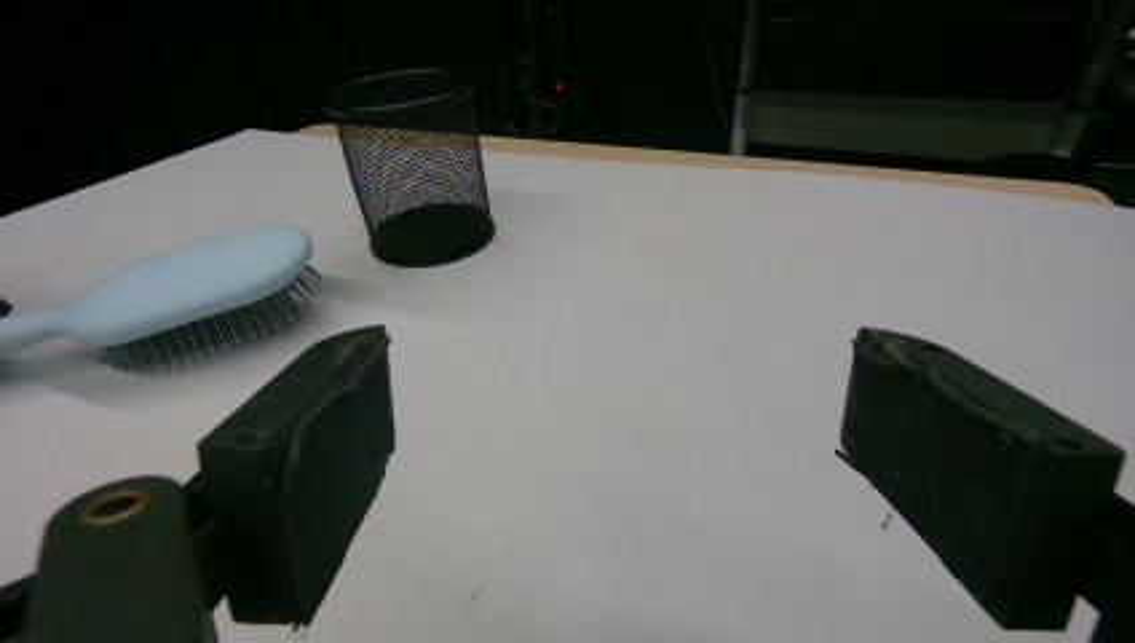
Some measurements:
- Do you know how wide the cup seen at column 402, row 113 is?
- I'd estimate 74 mm.
- Along its longest axis, how long is the cup seen at column 402, row 113?
- I'd put the cup seen at column 402, row 113 at 120 mm.
